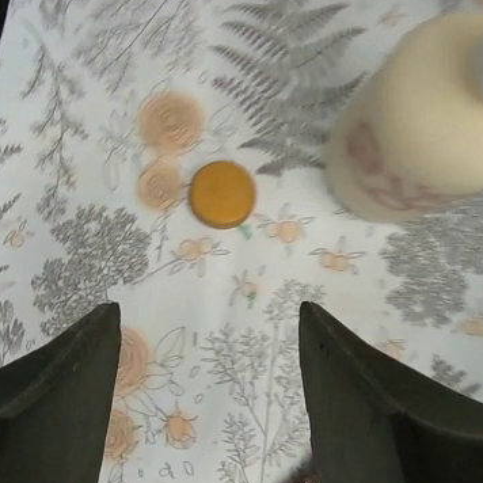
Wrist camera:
Is the cream bottle at <461, 106> beyond where the jaws end up after a 48 millimetres advance along their pointing direction? Return a boolean. True
For the next grasp on the cream bottle at <461, 106>, shift left or shift right? Right
